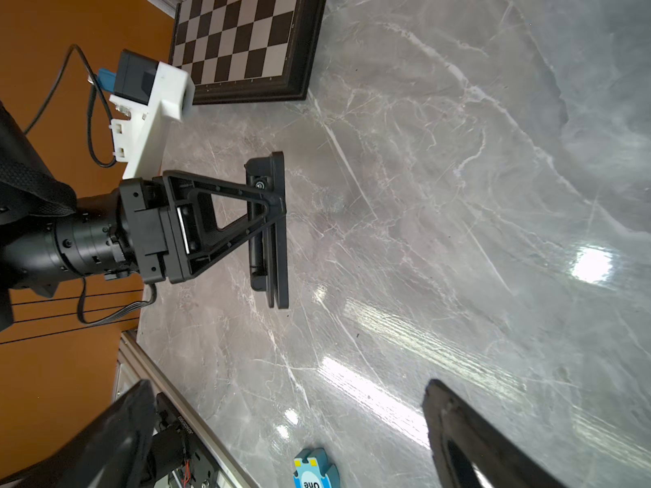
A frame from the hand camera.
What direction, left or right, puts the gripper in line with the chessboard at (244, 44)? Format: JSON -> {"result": "left"}
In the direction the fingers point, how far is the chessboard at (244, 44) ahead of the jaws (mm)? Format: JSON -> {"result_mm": 394}
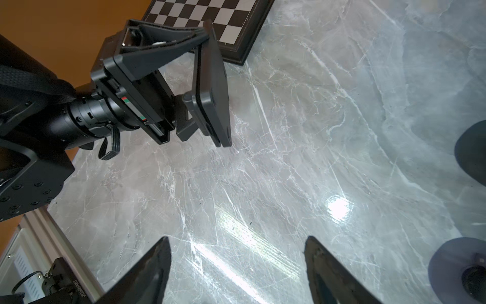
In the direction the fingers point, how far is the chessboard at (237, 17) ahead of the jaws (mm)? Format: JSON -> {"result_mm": 350}
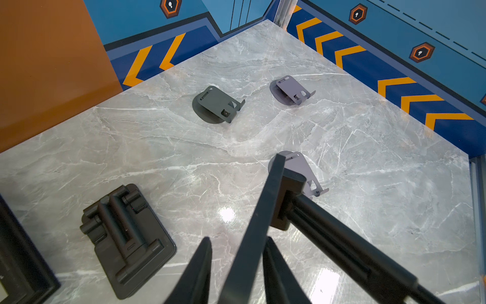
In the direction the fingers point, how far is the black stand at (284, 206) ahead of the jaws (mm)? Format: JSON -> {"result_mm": 46}
